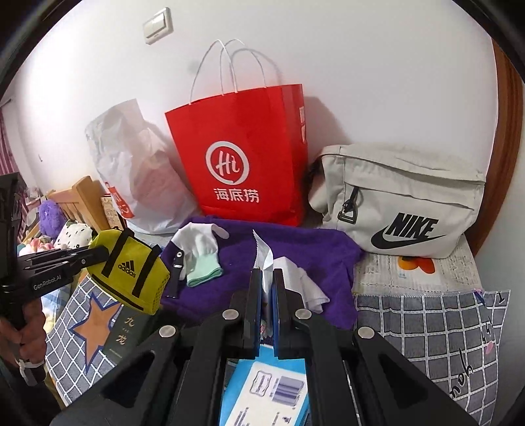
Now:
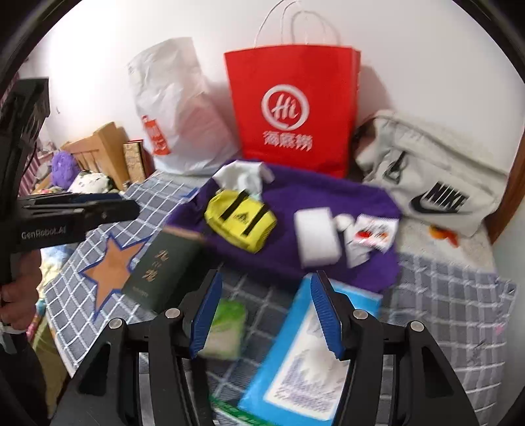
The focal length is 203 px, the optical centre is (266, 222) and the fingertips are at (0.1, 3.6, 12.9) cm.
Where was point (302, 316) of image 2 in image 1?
[245, 377]
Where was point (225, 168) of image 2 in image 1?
[181, 231]
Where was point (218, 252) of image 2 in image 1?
[179, 315]
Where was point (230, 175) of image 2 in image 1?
[187, 236]
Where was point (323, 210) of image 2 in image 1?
[279, 261]
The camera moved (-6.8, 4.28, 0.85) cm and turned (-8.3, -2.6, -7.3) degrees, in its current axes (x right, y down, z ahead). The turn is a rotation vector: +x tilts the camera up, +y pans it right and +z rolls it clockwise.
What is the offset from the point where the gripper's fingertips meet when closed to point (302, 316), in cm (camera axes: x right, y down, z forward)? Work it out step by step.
Same point in image 1: (245, 377)
Lens distortion: too large to triangulate
Depth by eye ≈ 17.9 cm
Right of the camera ≈ 3.4 cm
Down from the camera ≈ 9.1 cm
From the fingertips = (right, down, depth) - fingertips = (3.4, 9.1, 17.9) - (0.1, 3.6, 12.9) = (3.3, 5.5, 5.0) cm
Between the fingers? no
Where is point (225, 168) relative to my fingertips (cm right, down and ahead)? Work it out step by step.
Same point in image 1: (181, 231)
Lens distortion: too large to triangulate
Depth by eye ≈ 35.1 cm
Right of the camera ≈ -7.4 cm
Down from the camera ≈ -9.8 cm
From the fingertips = (right, down, depth) - fingertips = (-7.4, -9.8, 35.1) - (0.1, 3.6, 12.9) = (-7.5, -13.4, 22.2) cm
Between the fingers? no
